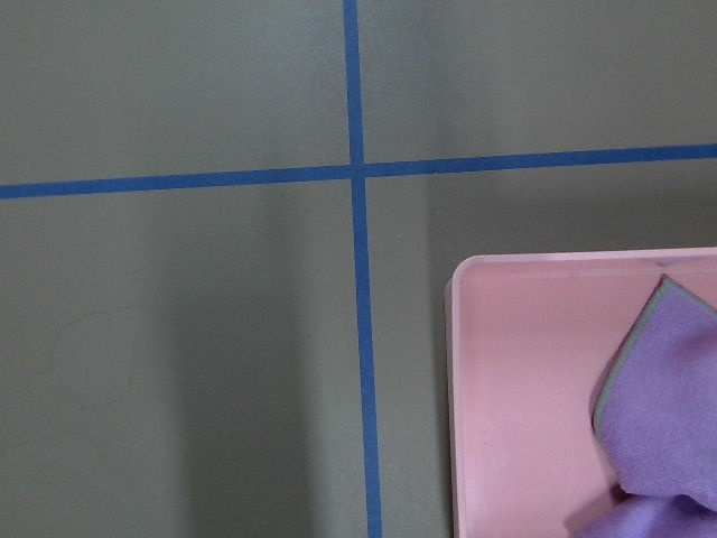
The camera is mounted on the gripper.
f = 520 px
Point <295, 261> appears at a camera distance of 37 centimeters.
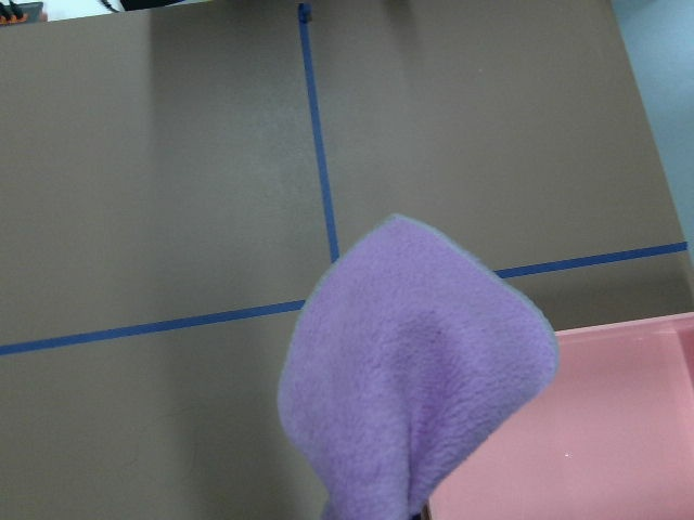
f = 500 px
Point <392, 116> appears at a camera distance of 60 centimeters.
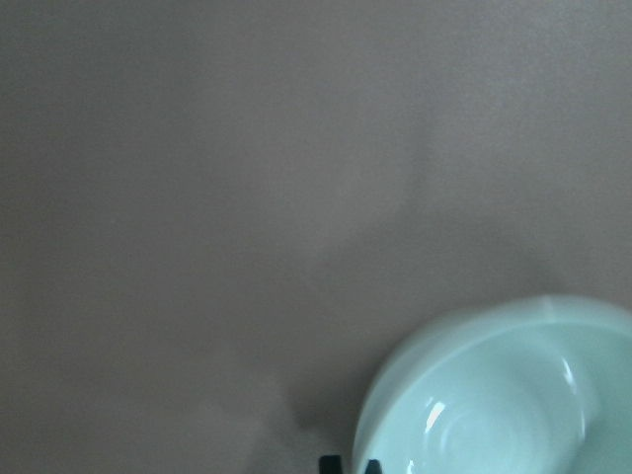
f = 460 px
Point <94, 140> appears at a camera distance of 17 centimeters.
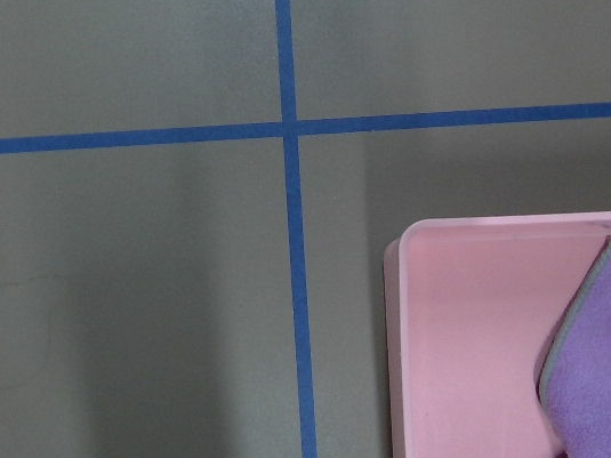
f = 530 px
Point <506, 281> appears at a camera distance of 35 centimeters.
